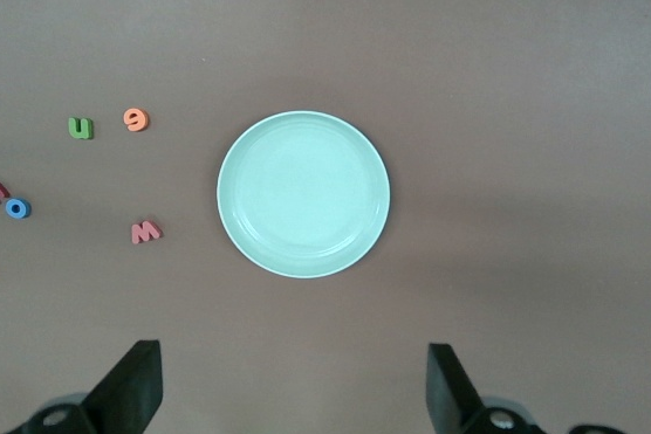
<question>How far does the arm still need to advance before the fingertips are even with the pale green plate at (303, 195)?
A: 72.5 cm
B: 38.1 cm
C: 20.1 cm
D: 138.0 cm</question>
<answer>B</answer>
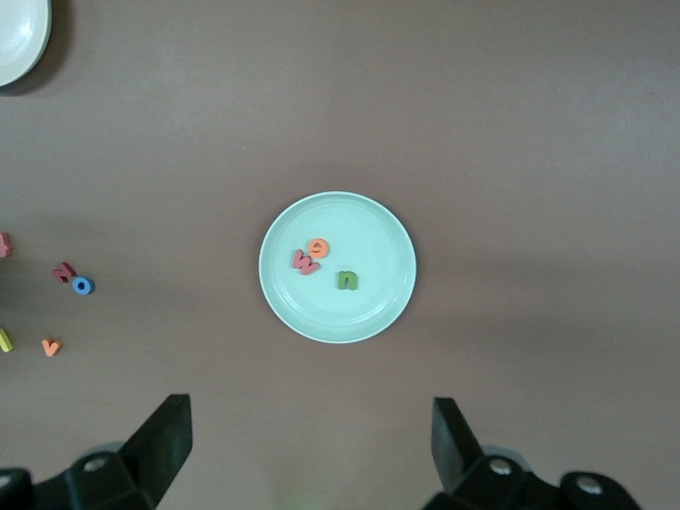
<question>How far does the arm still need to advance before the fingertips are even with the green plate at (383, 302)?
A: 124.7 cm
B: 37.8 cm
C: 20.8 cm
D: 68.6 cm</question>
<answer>B</answer>
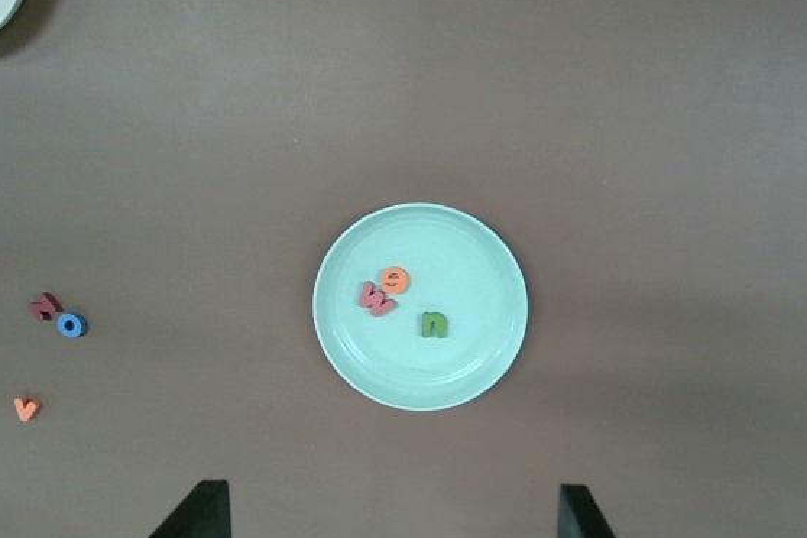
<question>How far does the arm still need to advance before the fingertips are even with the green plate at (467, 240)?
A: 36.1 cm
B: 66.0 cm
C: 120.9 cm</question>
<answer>A</answer>
